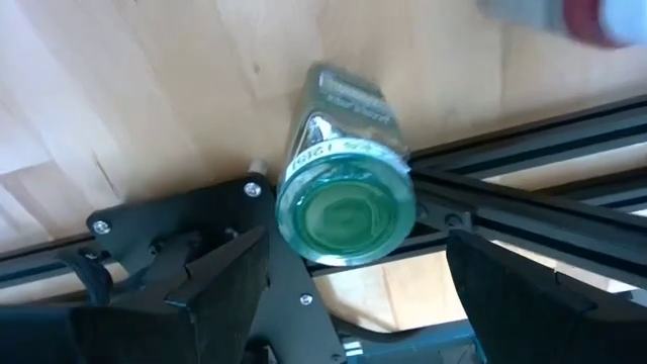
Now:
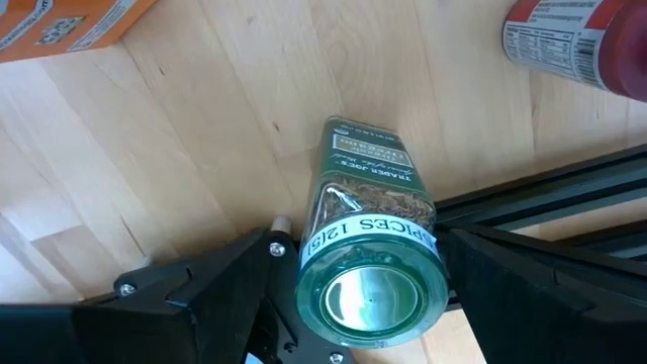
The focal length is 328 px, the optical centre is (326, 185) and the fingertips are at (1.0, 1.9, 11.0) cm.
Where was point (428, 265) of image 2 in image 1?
[400, 185]
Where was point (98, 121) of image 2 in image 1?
[67, 50]
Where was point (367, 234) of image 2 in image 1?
[350, 152]
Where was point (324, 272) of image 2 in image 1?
[306, 185]
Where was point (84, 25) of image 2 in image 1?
out of view
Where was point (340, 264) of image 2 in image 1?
[322, 178]
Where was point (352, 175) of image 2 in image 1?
[335, 111]
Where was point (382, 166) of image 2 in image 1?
[363, 107]
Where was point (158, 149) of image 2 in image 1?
[133, 84]
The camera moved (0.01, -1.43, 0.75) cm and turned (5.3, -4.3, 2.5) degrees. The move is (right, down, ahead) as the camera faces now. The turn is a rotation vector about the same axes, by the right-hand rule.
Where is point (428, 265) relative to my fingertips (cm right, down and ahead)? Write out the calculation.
In image 1: (400, 185)
Lens distortion: small
Corrected for the turn = (400, 185) rotated by (-5.3, 4.3, -2.5) degrees = (427, 212)
Shift in y = 212 - 265 = -53 px
Pixels from centre = 212 - 185 = 27 px
Depth = (focal length * move down - pixels from centre * move ahead) / shift = (328 * (-1.43) - 27 * 0.75) / (-53) = (-469.04 - 20.25) / (-53) = -489.29 / (-53) = 9.2 cm
Right of the camera = (x - centre x) * depth / focal length = (428 - 326) * 9.2 / 328 = 2.9 cm
Down from the camera = (y - centre y) * depth / focal length = (265 - 185) * 9.2 / 328 = 2.2 cm
Offset = (right, down, depth) - fingertips = (2.9, 2.2, 9.2) - (1.0, 1.9, 11.0) = (1.9, 0.3, -1.8) cm
Between the fingers? yes
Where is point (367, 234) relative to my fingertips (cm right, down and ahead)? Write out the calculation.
In image 1: (350, 152)
Lens distortion: small
Corrected for the turn = (350, 152) rotated by (-5.3, 4.3, -2.5) degrees = (374, 181)
Shift in y = 181 - 234 = -53 px
Pixels from centre = 181 - 185 = -4 px
Depth = (focal length * move down - pixels from centre * move ahead) / shift = (328 * (-1.43) - (-4) * 0.75) / (-53) = (-469.04 - (-3)) / (-53) = -466.04 / (-53) = 8.8 cm
Right of the camera = (x - centre x) * depth / focal length = (367 - 326) * 8.8 / 328 = 1.1 cm
Down from the camera = (y - centre y) * depth / focal length = (234 - 185) * 8.8 / 328 = 1.3 cm
Offset = (right, down, depth) - fingertips = (1.1, 1.3, 8.8) - (1.0, 1.9, 11.0) = (0.1, -0.6, -2.2) cm
Between the fingers? maybe
